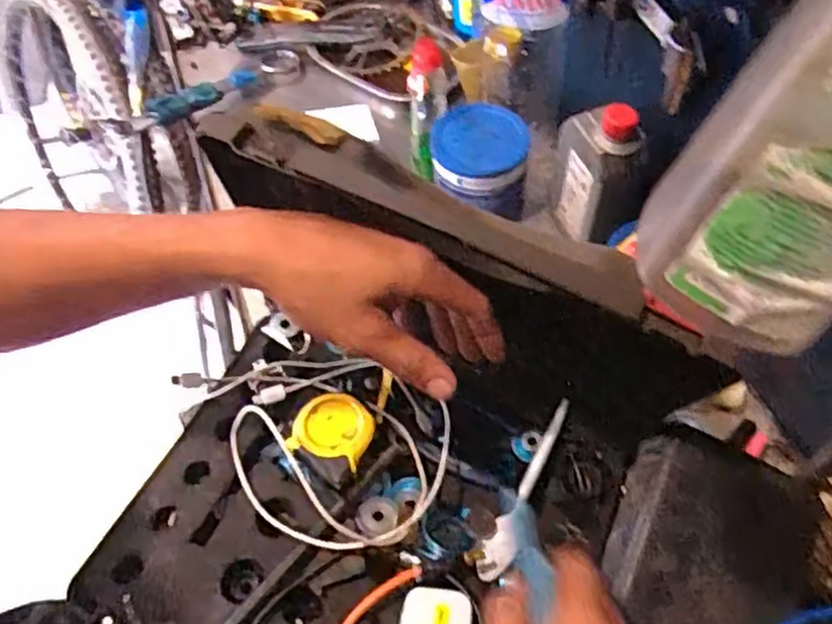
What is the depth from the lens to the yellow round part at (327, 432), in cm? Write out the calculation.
Edges: (298, 411), (371, 441)
Physical size across the view ~ 5.9 cm
Apparent size = sqrt((371 - 298)**2 + (441 - 411)**2) = 79 px
Focal length ~ 680 px
Depth = focal length * physical size / apparent size = 680 * 5.9 / 79 = 50.8 cm
